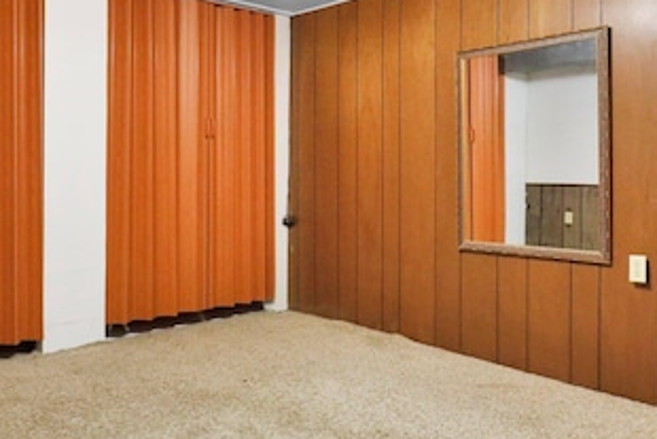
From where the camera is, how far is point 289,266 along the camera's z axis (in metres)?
4.67

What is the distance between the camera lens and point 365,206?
13.3ft

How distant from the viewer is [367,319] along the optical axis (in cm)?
411

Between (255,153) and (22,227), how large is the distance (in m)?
1.62

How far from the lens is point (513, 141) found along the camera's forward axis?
3320 millimetres

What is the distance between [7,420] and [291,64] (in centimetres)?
298

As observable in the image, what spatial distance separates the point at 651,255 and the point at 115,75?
3.11 metres

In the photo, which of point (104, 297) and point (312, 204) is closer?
point (104, 297)

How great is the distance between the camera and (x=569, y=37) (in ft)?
9.60

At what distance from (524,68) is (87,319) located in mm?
2868

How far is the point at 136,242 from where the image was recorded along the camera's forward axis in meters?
3.92

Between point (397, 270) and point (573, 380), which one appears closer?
point (573, 380)

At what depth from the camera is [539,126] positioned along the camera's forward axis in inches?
126

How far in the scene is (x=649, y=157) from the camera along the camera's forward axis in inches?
108

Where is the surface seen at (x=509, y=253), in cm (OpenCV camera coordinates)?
(97, 17, 328)

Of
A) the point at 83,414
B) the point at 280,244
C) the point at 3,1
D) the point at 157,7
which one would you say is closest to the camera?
the point at 83,414

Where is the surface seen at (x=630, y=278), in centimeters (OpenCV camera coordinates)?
(138, 26, 282)

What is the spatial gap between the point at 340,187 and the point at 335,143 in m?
0.31

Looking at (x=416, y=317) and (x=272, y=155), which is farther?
(x=272, y=155)

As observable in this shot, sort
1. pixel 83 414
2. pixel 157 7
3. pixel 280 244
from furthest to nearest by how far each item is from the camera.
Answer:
pixel 280 244
pixel 157 7
pixel 83 414

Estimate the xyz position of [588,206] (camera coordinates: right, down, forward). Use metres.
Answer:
(1.27, -0.07, 2.98)

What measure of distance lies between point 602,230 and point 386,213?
139cm

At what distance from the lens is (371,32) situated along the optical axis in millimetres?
3935
